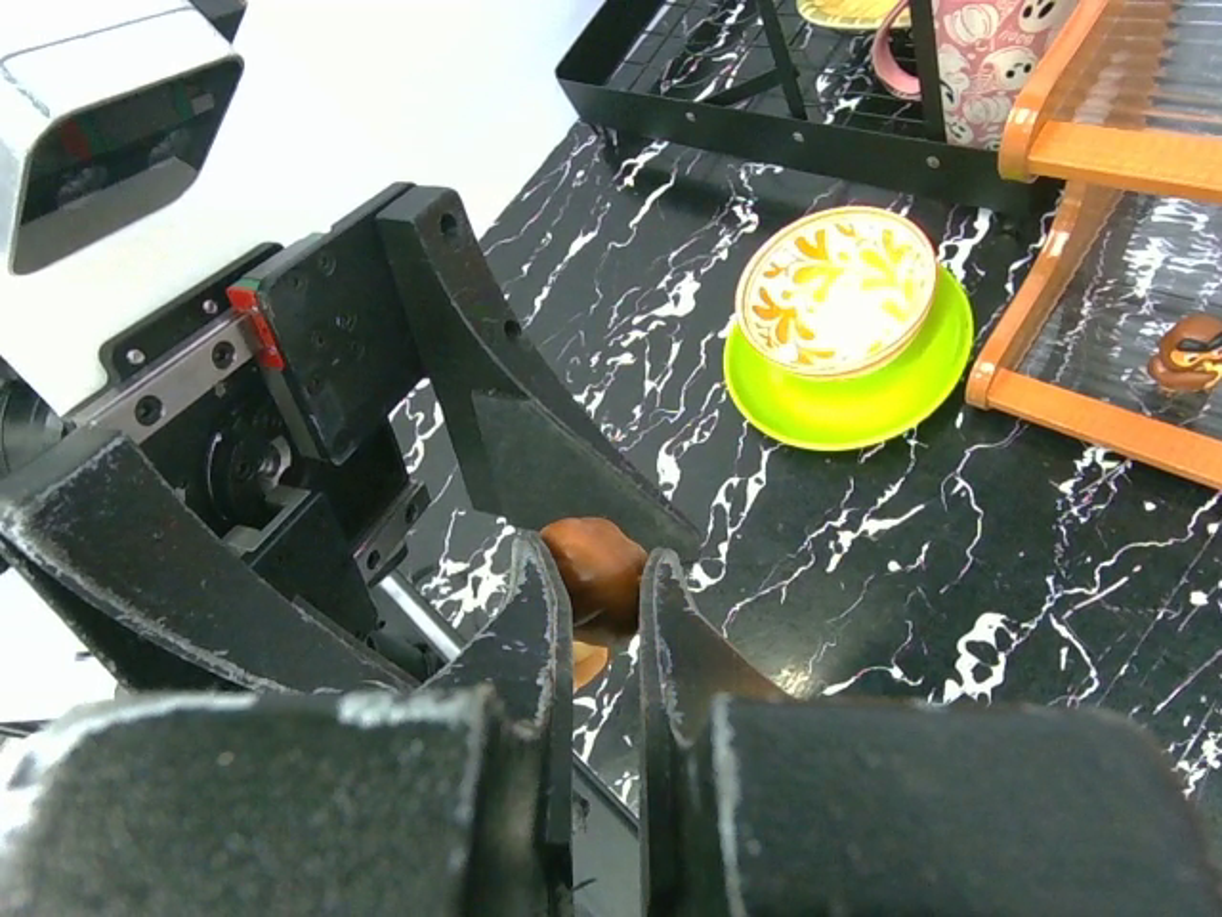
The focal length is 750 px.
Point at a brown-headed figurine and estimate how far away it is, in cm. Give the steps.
Location: (1186, 363)
Edge pixels: (1184, 318), (1184, 390)
Size in the image = 390 − 318 = 72 px
Actual size ≈ 3.4 cm
Distance from the camera = focal length × actual size / size in the image = 750 × 3.4 / 72 = 35.4 cm
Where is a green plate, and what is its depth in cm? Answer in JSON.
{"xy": [829, 415], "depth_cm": 45.8}
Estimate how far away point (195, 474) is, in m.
0.164
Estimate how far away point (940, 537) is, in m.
0.407
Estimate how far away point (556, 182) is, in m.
0.679
